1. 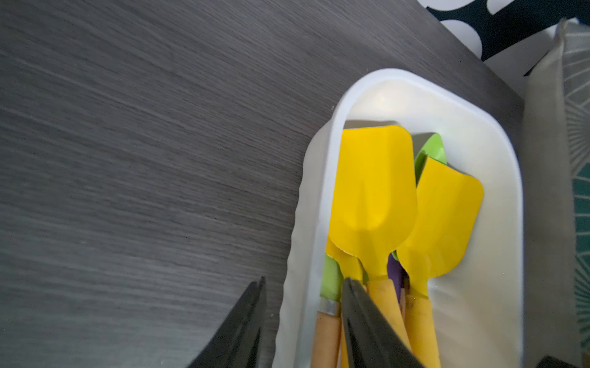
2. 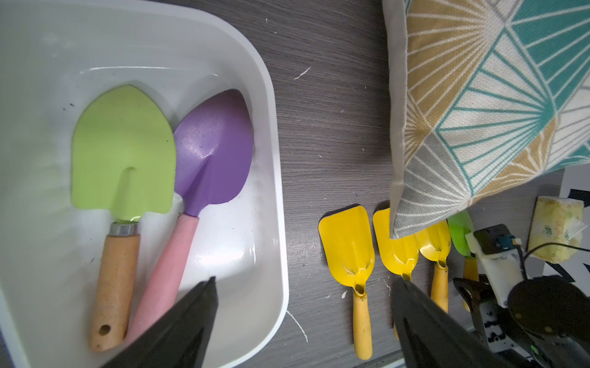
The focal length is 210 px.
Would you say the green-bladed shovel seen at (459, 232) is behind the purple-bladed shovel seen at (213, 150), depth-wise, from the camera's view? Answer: yes
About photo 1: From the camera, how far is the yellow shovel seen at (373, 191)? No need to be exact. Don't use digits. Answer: five inches
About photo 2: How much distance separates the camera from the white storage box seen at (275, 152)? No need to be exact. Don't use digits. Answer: six inches
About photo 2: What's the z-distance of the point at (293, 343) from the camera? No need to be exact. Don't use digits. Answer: ten inches
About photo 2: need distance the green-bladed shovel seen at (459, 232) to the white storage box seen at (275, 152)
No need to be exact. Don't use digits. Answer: thirteen inches
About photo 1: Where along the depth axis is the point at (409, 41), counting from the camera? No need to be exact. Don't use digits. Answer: nine inches
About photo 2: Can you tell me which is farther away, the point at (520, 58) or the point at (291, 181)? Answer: the point at (291, 181)
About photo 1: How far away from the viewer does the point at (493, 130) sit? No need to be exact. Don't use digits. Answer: six inches
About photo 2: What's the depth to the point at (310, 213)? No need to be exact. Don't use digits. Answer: ten inches
